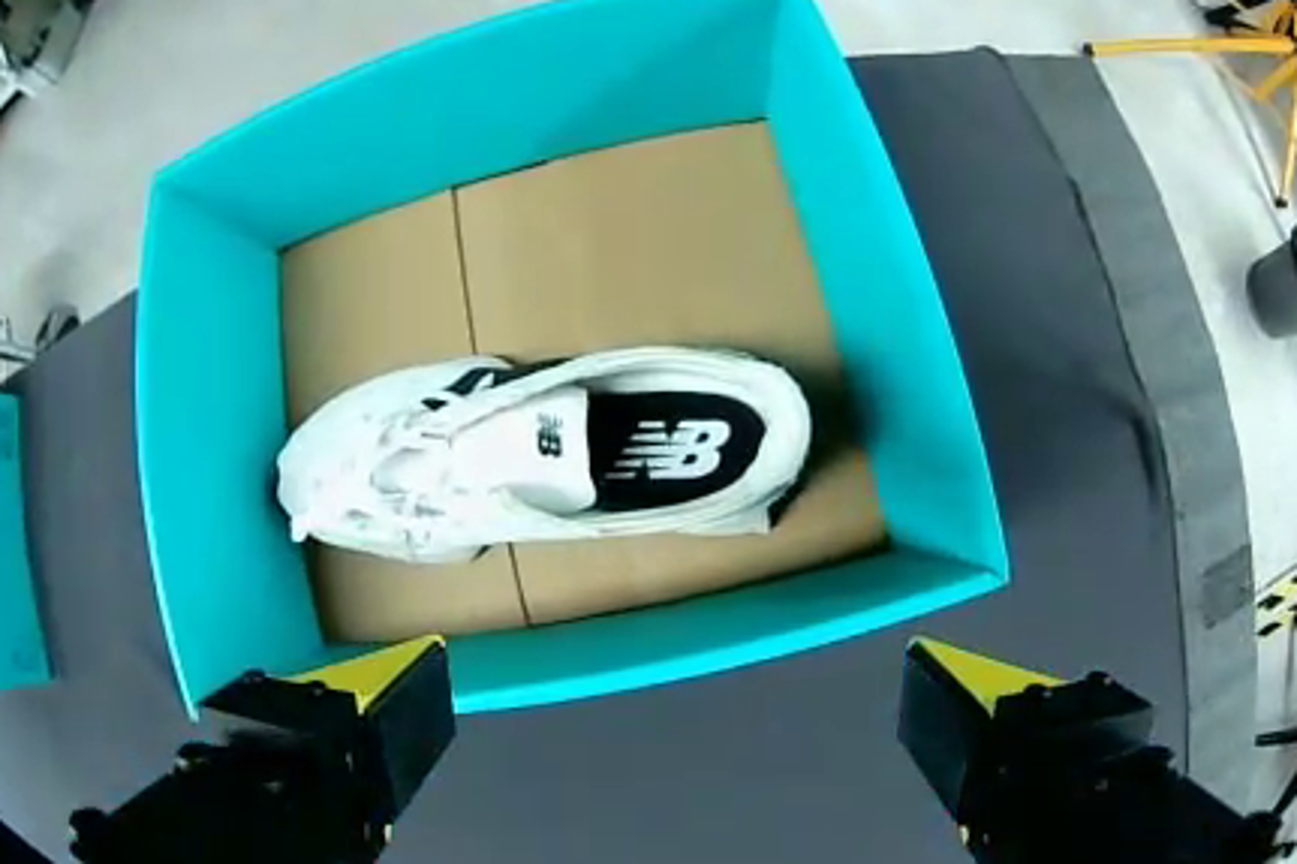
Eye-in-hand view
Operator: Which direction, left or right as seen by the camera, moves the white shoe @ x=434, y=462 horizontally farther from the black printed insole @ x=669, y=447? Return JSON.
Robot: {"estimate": "left"}
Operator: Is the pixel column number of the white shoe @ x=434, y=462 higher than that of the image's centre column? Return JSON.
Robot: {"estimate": "no"}
